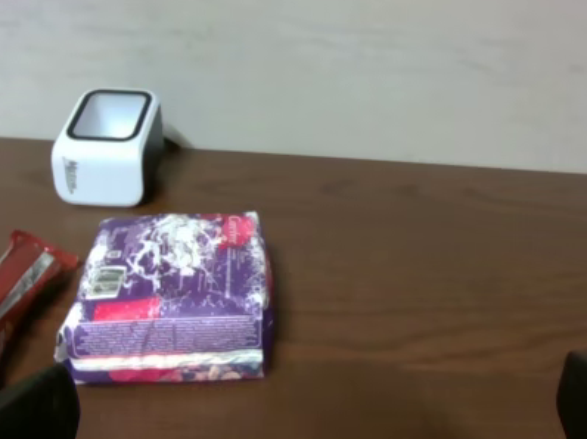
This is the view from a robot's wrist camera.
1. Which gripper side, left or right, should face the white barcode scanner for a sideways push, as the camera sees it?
Left.
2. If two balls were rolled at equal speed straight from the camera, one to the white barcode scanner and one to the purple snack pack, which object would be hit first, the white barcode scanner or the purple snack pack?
The purple snack pack.
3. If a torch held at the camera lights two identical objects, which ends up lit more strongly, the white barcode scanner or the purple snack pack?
The purple snack pack.
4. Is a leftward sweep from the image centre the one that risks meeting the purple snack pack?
Yes.
